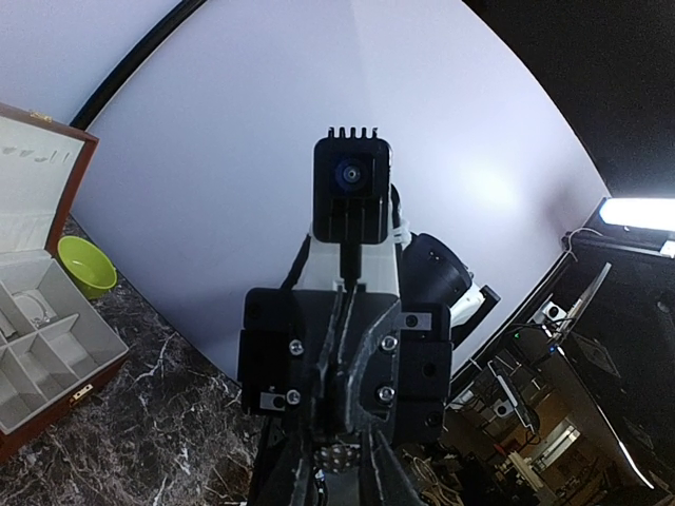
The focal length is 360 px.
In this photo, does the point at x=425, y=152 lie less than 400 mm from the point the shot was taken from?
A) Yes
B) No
B
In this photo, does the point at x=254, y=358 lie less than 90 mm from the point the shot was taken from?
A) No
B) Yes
A
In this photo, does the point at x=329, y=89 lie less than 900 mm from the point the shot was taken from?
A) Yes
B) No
A
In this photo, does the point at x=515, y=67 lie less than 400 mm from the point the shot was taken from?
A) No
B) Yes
A
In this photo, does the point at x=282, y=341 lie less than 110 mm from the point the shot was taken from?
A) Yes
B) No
B
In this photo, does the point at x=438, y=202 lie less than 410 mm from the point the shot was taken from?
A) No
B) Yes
A
